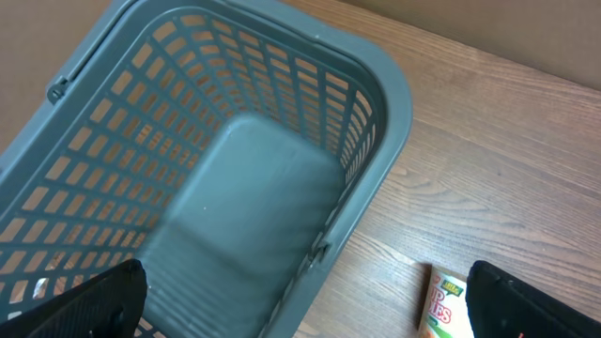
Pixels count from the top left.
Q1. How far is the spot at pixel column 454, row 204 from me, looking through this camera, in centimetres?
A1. 47.9 cm

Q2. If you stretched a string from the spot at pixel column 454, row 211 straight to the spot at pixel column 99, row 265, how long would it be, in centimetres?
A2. 52.4 cm

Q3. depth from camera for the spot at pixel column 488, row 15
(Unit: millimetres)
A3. 474 mm

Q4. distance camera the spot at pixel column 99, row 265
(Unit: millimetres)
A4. 413 mm

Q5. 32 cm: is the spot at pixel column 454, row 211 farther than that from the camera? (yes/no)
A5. yes

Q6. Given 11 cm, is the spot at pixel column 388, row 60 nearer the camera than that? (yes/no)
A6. no

